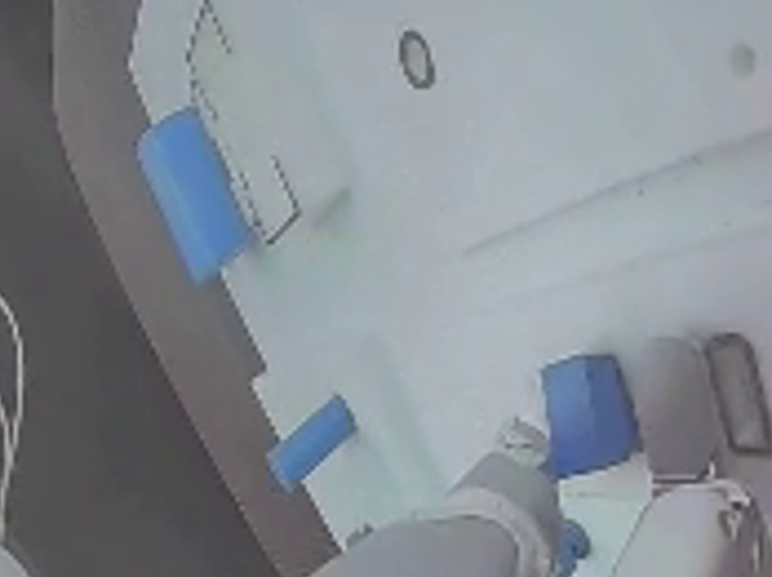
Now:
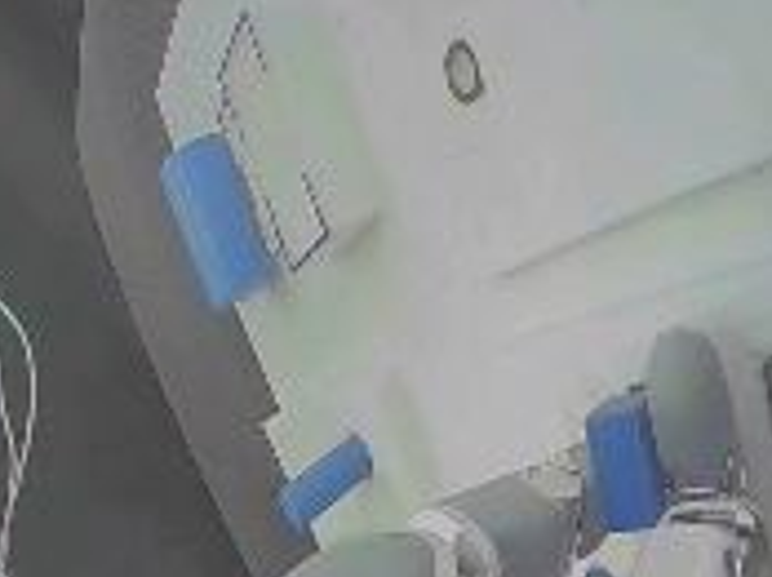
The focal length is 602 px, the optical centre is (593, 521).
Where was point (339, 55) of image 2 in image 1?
[301, 39]
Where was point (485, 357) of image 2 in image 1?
[454, 326]
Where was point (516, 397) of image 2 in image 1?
[484, 364]
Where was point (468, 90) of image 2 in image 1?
[422, 77]
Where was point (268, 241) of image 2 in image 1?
[245, 214]
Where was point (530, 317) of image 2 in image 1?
[492, 290]
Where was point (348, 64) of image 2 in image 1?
[310, 48]
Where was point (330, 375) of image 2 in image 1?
[311, 339]
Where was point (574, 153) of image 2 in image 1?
[522, 141]
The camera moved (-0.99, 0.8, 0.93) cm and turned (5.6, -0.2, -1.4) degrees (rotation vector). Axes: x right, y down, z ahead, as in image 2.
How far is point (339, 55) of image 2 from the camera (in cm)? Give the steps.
In image 1: (301, 39)
Lens distortion: too large to triangulate
Depth by eye ≈ 16.0 cm
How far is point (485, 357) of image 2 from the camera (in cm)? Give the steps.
In image 1: (454, 326)
Lens distortion: too large to triangulate
Depth by eye ≈ 18.3 cm
